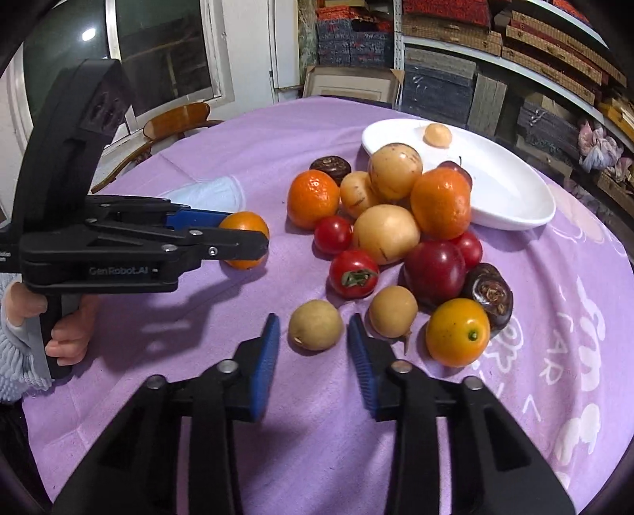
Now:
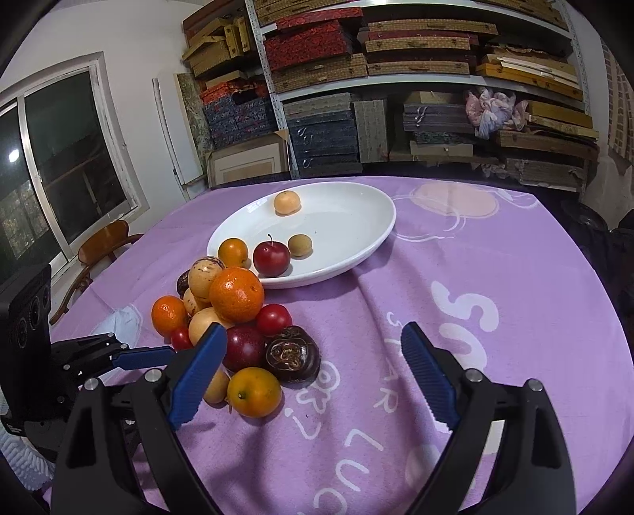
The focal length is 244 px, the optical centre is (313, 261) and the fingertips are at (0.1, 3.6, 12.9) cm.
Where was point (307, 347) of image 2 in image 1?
[507, 294]
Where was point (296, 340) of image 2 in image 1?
[499, 281]
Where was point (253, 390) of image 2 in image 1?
[483, 330]
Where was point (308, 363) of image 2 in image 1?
[507, 312]
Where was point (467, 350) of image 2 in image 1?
[594, 347]
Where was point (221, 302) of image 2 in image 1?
[443, 203]
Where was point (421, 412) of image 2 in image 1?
[577, 389]
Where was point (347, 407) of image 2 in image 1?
[527, 370]
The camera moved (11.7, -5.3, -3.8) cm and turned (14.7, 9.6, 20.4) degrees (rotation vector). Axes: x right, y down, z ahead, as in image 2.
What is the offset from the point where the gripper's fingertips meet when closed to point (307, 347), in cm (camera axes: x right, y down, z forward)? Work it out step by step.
In image 1: (507, 294)
Lens distortion: too large to triangulate
Depth ~ 17.3 cm
Right of the camera ~ -0.4 cm
Down from the camera ~ 6.4 cm
Offset = (right, down, depth) - fingertips = (-0.4, 6.4, 17.3) - (0.1, 3.6, 12.9) = (-0.5, 2.8, 4.4) cm
Would closing now pinch that exact spot? no
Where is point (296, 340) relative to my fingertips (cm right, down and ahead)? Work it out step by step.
In image 1: (499, 281)
Lens distortion: too large to triangulate
Depth ~ 18.0 cm
Right of the camera ~ -1.3 cm
Down from the camera ~ 6.1 cm
Offset = (right, down, depth) - fingertips = (-1.3, 6.1, 18.0) - (0.1, 3.6, 12.9) = (-1.4, 2.5, 5.1) cm
Would closing now pinch that exact spot? no
